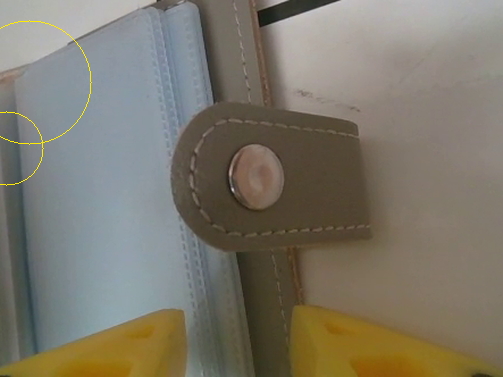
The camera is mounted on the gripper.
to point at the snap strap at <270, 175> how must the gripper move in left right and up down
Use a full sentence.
Centering the claw on the snap strap at <270, 175> means moving it 0.4 cm to the right and 4.4 cm up.

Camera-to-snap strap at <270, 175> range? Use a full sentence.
From where the picture was taken, the snap strap at <270, 175> is about 6.2 cm away.

